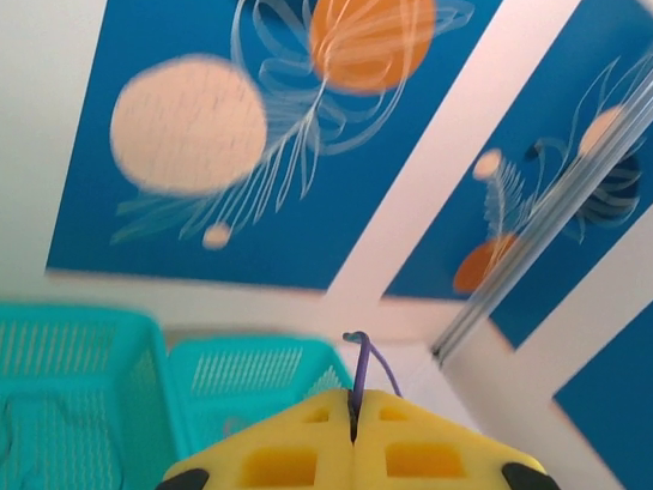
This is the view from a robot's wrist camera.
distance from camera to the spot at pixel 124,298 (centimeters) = 65.7
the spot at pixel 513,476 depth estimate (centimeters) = 6.1
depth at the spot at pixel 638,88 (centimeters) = 77.9
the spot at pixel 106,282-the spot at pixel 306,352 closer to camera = spot at pixel 106,282
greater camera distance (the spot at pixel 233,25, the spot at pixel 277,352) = spot at pixel 277,352
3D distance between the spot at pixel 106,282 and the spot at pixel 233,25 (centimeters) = 36.5
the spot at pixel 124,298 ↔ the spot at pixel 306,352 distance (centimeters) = 27.4
